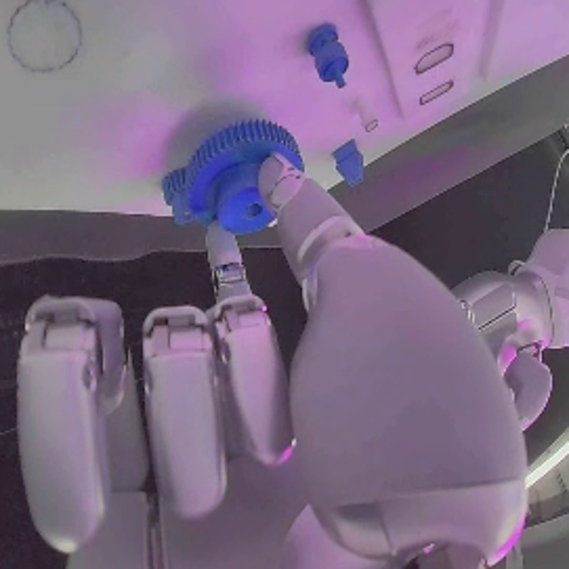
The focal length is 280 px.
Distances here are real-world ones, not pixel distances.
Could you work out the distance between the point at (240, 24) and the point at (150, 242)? 7.2 inches
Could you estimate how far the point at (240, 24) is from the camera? 3.4 inches
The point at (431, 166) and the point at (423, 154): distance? 3.0 inches
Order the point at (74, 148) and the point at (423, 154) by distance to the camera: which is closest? the point at (74, 148)
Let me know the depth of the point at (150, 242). 9.1 inches
